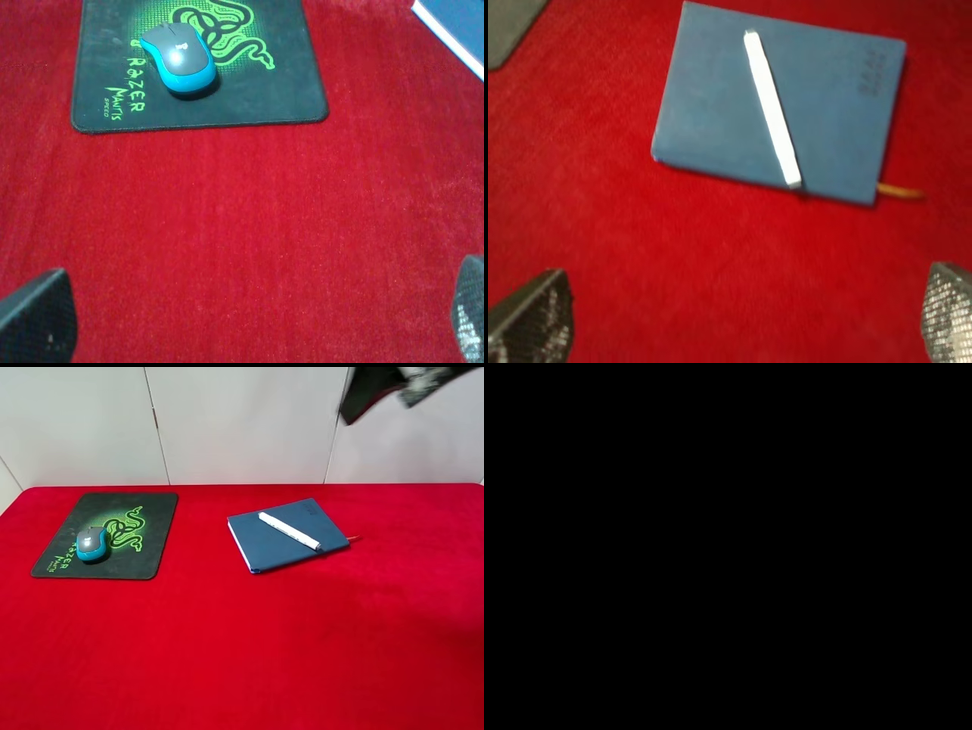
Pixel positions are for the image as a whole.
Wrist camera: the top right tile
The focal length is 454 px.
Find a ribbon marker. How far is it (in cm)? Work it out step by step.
Position in the image: (900, 192)
Edges: (877, 187), (922, 196)
Span in pixels = √((922 − 877)² + (196 − 187)²) = 46 px
Real span ≈ 4.5 cm
Distance = focal length × real span ÷ span in pixels = 454 × 4.5 ÷ 46 = 44.4 cm
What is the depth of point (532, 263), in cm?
44.3
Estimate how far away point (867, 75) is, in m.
0.43
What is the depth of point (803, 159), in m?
0.42
